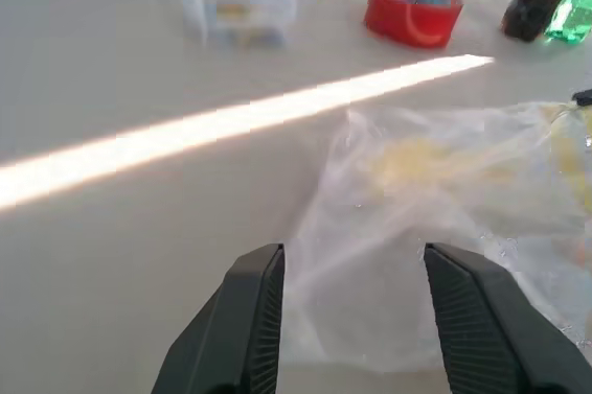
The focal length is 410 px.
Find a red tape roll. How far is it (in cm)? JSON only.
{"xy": [399, 17], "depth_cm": 45.8}
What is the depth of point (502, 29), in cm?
58.8
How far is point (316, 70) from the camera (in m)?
0.38
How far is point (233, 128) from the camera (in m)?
0.29
